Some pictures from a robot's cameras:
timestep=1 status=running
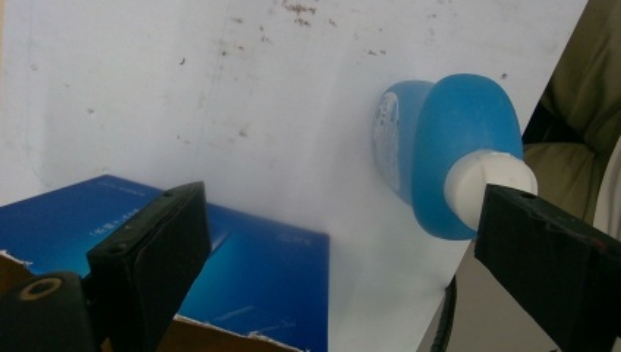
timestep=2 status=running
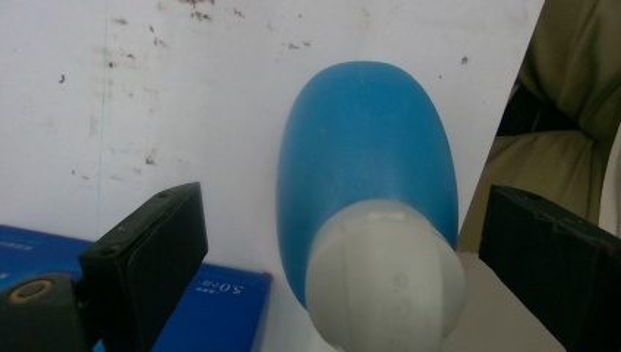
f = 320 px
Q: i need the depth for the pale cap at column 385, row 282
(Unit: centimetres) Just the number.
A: 5.7
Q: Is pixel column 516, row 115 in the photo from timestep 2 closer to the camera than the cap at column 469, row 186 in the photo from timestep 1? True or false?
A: False.
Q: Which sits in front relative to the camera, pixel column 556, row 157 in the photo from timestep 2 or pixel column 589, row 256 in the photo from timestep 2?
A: pixel column 589, row 256 in the photo from timestep 2
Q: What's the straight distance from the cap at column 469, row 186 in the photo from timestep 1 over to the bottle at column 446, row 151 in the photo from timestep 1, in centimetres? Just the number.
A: 2.3
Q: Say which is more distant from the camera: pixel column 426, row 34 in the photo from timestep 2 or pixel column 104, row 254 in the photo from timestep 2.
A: pixel column 426, row 34 in the photo from timestep 2
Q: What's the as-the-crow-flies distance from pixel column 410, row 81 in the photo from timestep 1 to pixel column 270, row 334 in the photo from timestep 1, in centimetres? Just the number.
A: 22.5
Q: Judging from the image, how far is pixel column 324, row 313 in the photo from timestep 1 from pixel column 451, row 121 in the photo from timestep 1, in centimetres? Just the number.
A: 15.0
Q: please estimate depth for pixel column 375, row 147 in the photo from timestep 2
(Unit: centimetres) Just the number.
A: 7.7
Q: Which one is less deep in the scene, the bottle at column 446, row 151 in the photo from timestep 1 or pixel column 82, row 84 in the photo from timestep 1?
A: bottle at column 446, row 151 in the photo from timestep 1
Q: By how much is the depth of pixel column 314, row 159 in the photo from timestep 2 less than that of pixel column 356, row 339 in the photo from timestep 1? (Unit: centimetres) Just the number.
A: 28.7
